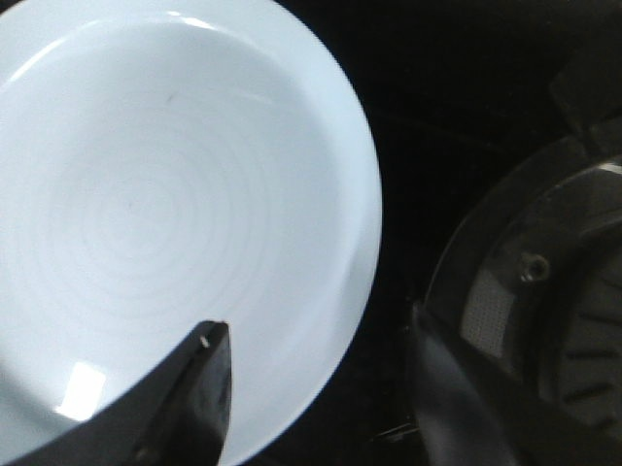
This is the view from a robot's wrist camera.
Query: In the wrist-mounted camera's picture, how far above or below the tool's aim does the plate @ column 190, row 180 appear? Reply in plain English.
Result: Offset is 20 millimeters up.
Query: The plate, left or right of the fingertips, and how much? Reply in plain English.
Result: Maybe 50 millimeters to the left.
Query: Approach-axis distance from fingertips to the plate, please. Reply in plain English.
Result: About 86 millimeters along the axis.
